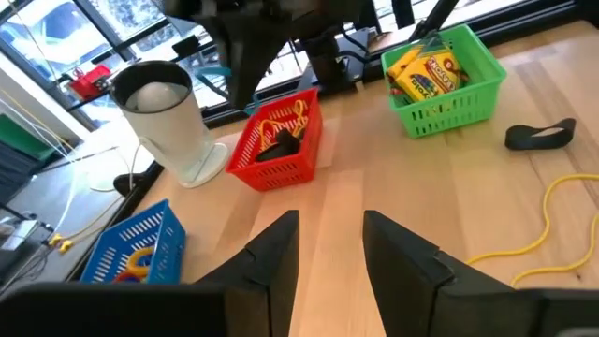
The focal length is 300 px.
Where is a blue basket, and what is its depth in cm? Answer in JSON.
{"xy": [167, 230], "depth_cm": 37.9}
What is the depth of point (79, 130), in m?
4.17
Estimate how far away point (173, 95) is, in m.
0.44
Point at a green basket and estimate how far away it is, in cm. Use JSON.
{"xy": [462, 107], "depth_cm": 32.6}
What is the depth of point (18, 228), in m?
2.73
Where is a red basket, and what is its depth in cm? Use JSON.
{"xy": [285, 171], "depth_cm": 38.2}
